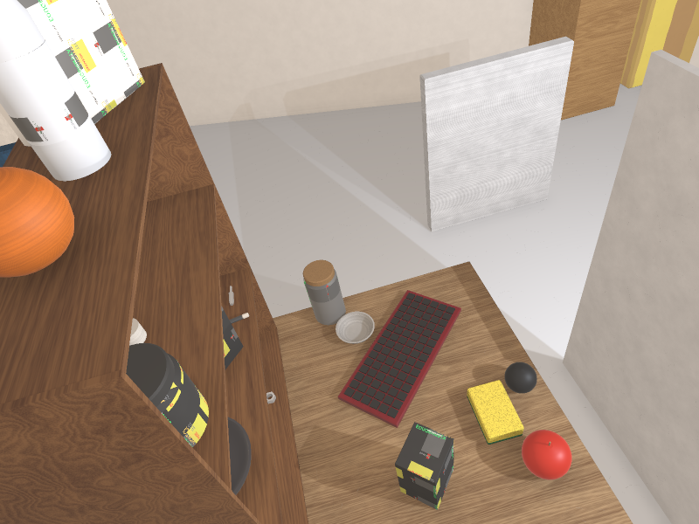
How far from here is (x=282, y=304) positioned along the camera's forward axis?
2009 mm

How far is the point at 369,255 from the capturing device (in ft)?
7.004

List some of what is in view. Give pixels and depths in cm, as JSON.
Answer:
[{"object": "box", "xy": [425, 465], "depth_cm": 71.2}, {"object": "keyboard", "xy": [400, 357], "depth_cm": 96.6}]

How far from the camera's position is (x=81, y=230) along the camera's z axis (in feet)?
1.336

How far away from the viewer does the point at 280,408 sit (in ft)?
3.086

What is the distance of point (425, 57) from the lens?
284.0 cm

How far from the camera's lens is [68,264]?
1.236ft

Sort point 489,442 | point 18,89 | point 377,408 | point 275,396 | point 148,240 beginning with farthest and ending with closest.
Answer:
point 275,396
point 377,408
point 489,442
point 148,240
point 18,89

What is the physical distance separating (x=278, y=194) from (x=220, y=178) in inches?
17.00

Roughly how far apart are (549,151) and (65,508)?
2068 mm

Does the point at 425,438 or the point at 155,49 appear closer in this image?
the point at 425,438

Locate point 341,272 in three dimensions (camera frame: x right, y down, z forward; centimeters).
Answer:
(-3.6, 4.4, 208.9)

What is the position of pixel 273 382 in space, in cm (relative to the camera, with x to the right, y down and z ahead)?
(-15.6, 24.9, 98.4)

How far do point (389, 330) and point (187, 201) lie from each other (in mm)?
491

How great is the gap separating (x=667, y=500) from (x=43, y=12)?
1621 mm

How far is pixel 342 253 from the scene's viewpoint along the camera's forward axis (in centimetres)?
216.9

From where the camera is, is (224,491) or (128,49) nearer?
(224,491)

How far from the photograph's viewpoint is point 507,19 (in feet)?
8.719
